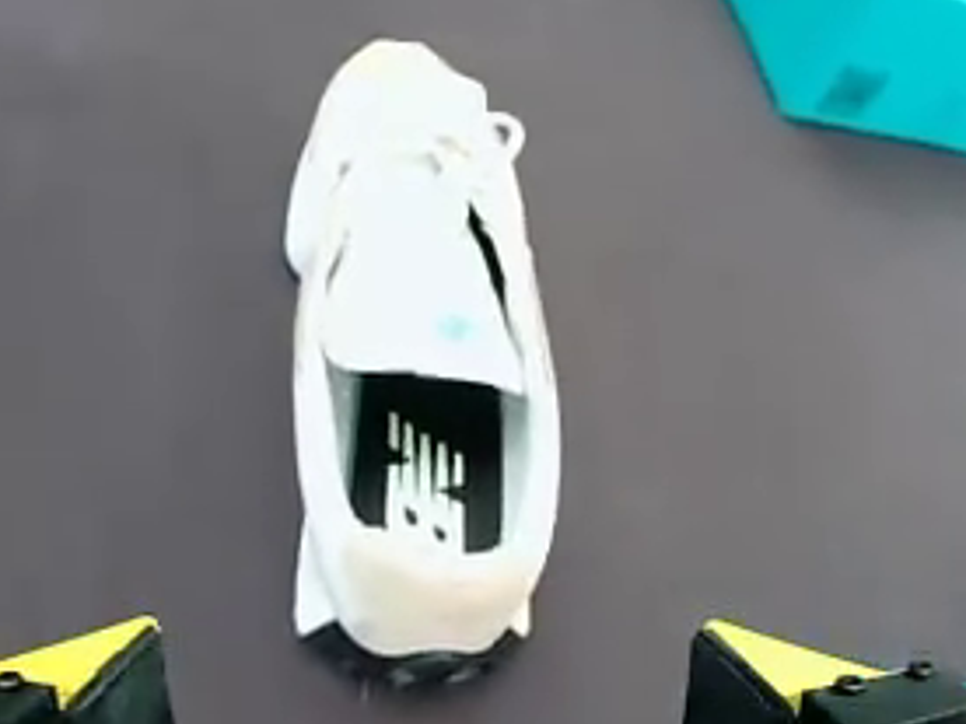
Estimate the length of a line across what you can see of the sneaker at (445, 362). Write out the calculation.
Actual size ≈ 8.9 cm
Edge pixels: (290, 365), (549, 360)
Size in pixels = √((549 - 290)² + (365 - 360)²) = 259 px
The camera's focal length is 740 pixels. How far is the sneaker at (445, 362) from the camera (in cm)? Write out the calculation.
Depth = focal length × actual size / size in pixels = 740 × 8.9 / 259 = 25.4 cm
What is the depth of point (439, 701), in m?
0.279
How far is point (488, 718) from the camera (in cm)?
27.8
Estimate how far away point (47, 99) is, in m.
0.378
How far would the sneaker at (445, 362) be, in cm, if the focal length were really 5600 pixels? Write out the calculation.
Depth = focal length × actual size / size in pixels = 5600 × 8.9 / 259 = 192.4 cm
